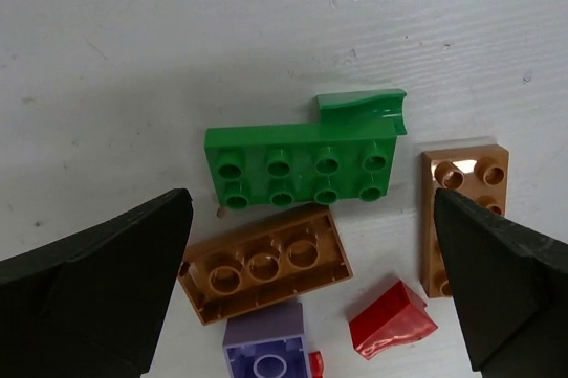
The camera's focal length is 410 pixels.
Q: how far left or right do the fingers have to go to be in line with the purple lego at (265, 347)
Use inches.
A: 0.7 left
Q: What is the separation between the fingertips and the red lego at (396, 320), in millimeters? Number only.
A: 66
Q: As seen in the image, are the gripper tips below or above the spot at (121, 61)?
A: below
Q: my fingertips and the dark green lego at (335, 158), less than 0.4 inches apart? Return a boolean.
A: false
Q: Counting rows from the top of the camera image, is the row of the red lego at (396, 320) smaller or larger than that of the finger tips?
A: larger
